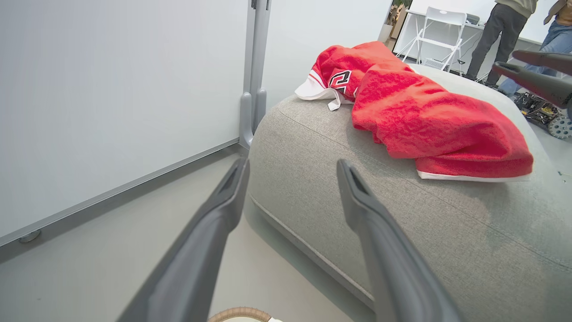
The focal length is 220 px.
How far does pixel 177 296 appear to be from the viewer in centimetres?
5.2

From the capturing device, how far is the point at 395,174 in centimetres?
30.5

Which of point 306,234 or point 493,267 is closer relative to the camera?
point 493,267

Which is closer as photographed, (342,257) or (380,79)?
(380,79)

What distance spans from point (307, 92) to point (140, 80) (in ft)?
1.11

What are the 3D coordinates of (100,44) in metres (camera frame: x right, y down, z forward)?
(-0.320, -0.187, 0.353)

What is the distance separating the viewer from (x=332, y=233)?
0.36 m

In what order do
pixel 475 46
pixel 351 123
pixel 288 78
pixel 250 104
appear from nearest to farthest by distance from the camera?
pixel 351 123 → pixel 250 104 → pixel 288 78 → pixel 475 46

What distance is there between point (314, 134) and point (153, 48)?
367 mm

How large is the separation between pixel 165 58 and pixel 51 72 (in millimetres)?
191

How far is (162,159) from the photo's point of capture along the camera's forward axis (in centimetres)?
56.3

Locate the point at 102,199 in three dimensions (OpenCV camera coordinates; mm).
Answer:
(-428, 105, 482)

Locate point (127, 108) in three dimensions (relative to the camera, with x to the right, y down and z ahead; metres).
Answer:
(-0.331, -0.093, 0.437)

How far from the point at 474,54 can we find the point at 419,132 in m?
2.96

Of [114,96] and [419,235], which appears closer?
[419,235]

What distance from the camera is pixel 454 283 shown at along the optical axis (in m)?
0.27

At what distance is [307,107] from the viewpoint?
1.331ft

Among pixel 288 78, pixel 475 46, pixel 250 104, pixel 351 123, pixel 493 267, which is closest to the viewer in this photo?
pixel 493 267

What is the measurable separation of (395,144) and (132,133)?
52.0cm

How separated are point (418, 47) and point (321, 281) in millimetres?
3046

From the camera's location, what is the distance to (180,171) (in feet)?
2.23

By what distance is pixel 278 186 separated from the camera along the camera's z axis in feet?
1.36

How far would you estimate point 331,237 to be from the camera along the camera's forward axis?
1.215 ft
